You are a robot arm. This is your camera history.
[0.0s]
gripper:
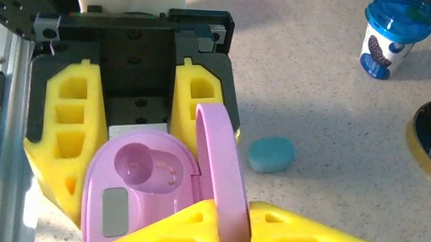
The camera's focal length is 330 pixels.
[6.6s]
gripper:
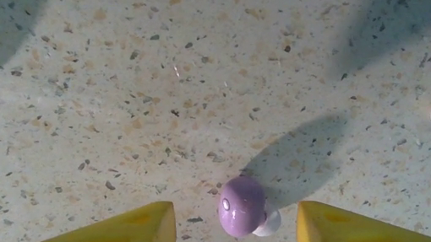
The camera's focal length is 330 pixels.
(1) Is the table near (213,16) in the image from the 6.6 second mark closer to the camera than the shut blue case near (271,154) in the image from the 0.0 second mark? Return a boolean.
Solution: true
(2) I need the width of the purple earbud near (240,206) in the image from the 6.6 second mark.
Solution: 0.018 meters
